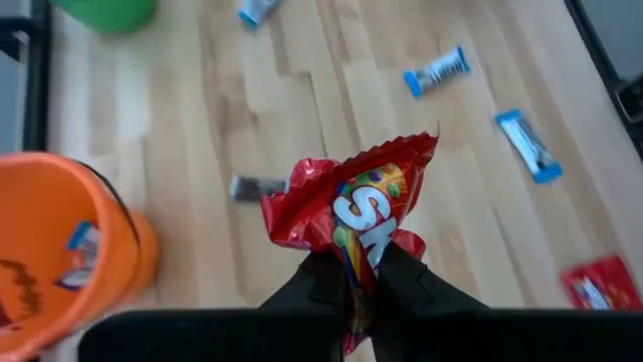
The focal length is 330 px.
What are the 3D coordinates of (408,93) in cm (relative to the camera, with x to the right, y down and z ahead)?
(10.9, -11.8, 42.0)

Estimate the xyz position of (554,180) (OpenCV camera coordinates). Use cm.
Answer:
(27.1, -0.4, 38.0)

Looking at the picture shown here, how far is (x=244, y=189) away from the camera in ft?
1.28

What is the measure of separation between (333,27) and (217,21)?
0.17 meters

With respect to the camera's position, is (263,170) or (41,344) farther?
(263,170)

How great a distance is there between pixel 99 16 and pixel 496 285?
0.58m

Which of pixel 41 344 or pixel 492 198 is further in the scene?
pixel 492 198

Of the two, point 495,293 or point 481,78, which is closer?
point 495,293

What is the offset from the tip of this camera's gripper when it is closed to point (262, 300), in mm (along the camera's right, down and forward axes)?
(-79, 111, 253)

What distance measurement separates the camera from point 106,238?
0.25 meters

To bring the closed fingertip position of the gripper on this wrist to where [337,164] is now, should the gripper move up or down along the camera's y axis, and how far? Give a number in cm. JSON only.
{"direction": "up", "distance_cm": 2.4}

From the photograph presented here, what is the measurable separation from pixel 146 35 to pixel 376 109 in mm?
347

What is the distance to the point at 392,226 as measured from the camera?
8.6 centimetres

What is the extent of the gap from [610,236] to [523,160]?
122mm

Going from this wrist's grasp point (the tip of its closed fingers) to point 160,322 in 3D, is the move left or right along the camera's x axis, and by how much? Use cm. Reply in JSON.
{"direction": "left", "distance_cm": 2.8}

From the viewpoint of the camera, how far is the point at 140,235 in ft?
1.11

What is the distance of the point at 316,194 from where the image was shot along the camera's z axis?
9.1 centimetres

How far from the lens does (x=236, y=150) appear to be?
0.41 meters

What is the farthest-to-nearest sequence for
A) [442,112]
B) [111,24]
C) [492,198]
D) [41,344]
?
[111,24], [442,112], [492,198], [41,344]

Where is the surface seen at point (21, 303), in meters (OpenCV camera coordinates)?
(-0.293, 0.115, 0.313)

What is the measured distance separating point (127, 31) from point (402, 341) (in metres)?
0.56

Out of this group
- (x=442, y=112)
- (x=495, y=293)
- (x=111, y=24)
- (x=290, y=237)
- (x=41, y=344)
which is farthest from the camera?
(x=111, y=24)

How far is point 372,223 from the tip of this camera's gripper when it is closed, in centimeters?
2.7

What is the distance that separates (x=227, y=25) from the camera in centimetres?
46.2

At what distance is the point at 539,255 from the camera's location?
1.180 feet

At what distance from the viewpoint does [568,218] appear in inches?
14.50

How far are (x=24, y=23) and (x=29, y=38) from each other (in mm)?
19
